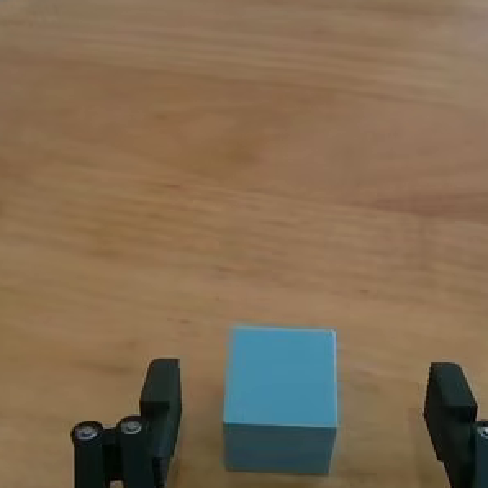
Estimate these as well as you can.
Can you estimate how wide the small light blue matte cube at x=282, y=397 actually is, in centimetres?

3.0 centimetres.

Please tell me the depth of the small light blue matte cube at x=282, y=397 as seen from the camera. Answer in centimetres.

16.9 centimetres.

